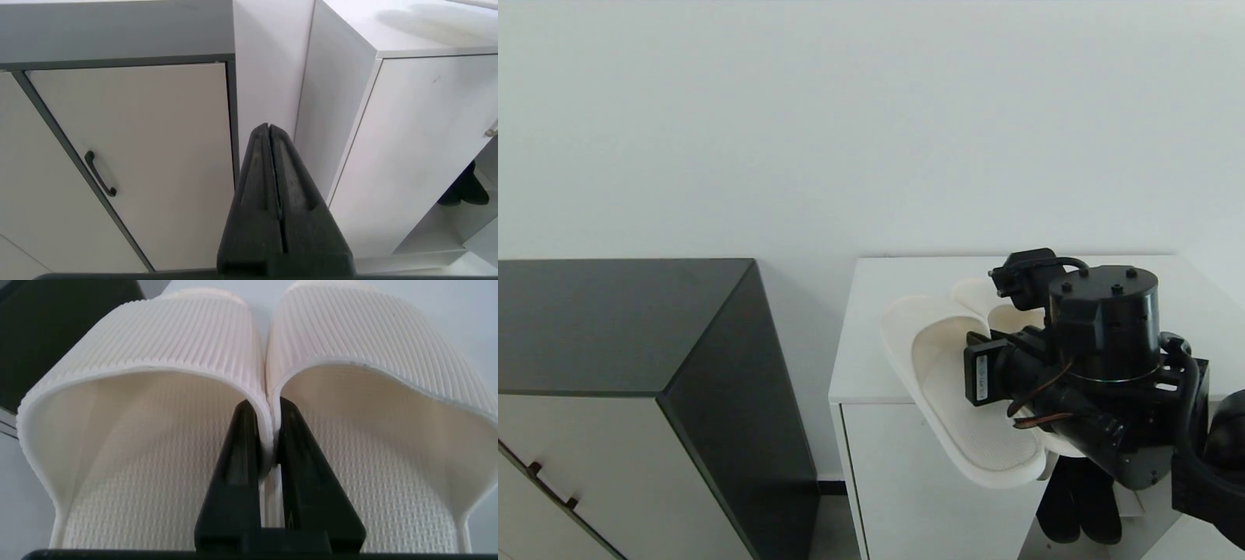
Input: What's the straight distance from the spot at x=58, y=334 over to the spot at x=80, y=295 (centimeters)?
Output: 8.4
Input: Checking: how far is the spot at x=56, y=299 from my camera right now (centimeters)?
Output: 43.6
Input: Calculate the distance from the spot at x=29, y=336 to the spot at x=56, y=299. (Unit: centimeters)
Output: 8.2
